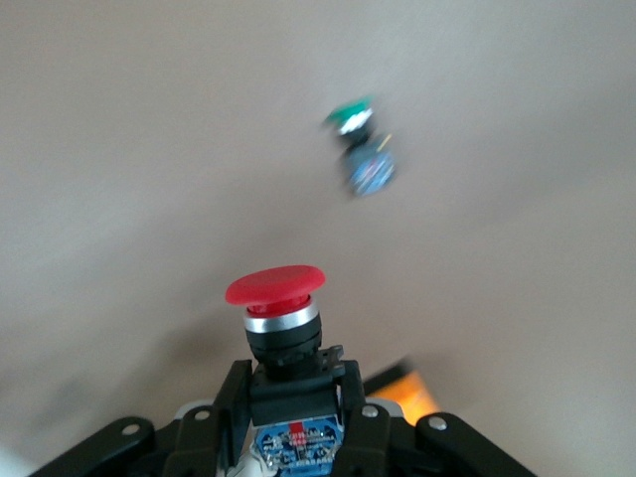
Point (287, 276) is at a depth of 160 mm.
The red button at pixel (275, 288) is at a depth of 147 mm.
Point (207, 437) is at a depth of 105 mm.
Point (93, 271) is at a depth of 402 mm.
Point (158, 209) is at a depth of 384 mm.
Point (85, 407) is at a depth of 446 mm.
